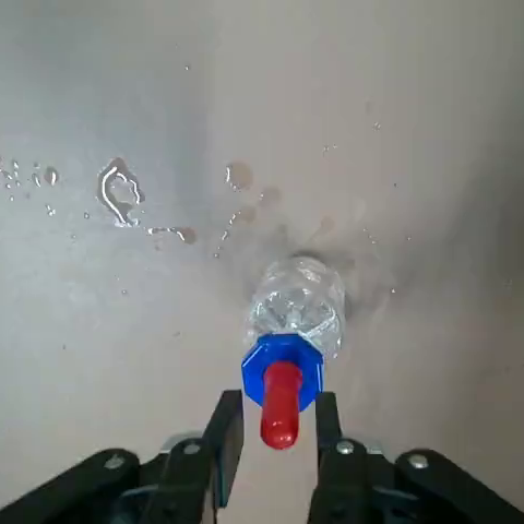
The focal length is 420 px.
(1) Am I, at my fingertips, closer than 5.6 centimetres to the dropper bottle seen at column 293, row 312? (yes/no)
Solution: No
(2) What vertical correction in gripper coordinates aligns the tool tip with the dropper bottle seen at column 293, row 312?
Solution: Up 2.1 centimetres
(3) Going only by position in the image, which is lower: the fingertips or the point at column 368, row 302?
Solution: The fingertips
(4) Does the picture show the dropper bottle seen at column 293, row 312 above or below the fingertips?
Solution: Above
